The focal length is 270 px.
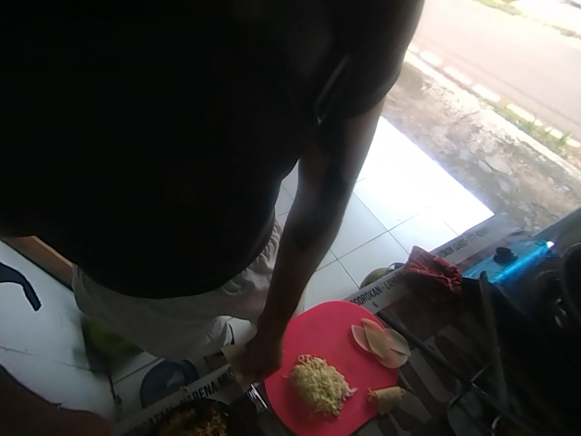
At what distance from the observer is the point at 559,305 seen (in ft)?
2.165

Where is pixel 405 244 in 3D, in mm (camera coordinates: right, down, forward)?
(703, 162, 1660)

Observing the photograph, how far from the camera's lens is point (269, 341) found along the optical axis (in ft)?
1.592

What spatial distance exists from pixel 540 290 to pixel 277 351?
2.239 ft

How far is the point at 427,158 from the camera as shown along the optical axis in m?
2.409

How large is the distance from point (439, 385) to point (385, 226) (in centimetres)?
126.2

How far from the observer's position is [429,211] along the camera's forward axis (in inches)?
76.22

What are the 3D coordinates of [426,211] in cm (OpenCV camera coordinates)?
(97.1, -4.5, 193.0)

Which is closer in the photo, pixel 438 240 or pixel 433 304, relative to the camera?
pixel 433 304

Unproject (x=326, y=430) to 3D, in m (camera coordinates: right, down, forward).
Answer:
(0.070, 0.415, 0.529)

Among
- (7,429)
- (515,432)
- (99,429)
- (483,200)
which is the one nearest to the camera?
(7,429)

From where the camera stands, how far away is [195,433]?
488mm

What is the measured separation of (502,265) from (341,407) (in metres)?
0.549

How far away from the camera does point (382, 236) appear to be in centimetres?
177.0

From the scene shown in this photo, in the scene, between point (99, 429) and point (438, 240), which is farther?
point (438, 240)

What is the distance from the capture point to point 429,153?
96.16 inches

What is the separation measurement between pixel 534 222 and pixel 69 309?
113.53 inches

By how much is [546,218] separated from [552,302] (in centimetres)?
192.7

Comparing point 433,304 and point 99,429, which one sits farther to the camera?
point 433,304

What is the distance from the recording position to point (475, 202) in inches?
78.16

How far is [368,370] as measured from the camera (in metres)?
0.576

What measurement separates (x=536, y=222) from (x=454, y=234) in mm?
877

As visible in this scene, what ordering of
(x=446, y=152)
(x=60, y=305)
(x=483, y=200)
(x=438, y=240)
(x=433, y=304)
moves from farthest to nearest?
(x=446, y=152)
(x=483, y=200)
(x=438, y=240)
(x=60, y=305)
(x=433, y=304)
